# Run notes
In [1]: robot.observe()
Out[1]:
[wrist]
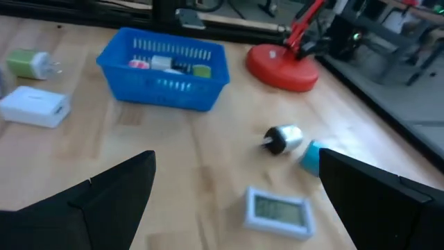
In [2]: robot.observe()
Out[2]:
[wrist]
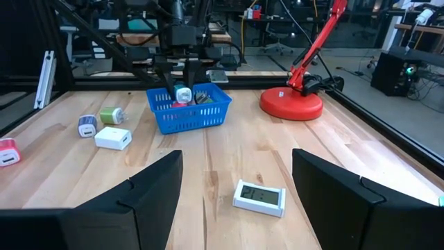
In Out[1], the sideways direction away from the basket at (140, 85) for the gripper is right.
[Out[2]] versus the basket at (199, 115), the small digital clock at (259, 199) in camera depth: closer
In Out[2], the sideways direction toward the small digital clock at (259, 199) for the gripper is right.
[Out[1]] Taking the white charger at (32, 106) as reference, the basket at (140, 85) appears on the right side in the photo.
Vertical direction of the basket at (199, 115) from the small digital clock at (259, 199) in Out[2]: up
